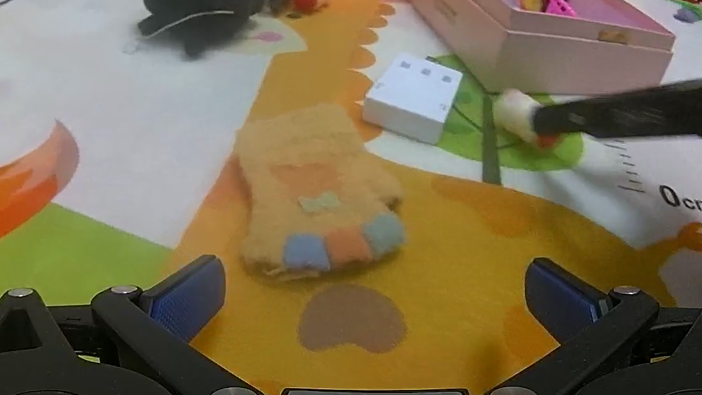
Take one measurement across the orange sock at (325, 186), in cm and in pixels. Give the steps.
Actual span ≈ 6.8 cm
Opposite edges: (247, 193), (398, 181)
Apparent span = sqrt((398 - 247)^2 + (193 - 181)^2) = 151 px
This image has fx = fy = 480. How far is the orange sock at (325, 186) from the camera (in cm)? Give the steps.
Distance = focal length * actual span / apparent span = 480 * 6.8 / 151 = 21.6 cm
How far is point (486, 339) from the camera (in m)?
0.169
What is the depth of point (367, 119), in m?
0.279
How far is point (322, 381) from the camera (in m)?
0.145
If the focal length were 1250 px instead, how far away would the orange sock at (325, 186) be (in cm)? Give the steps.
Distance = focal length * actual span / apparent span = 1250 * 6.8 / 151 = 56.3 cm
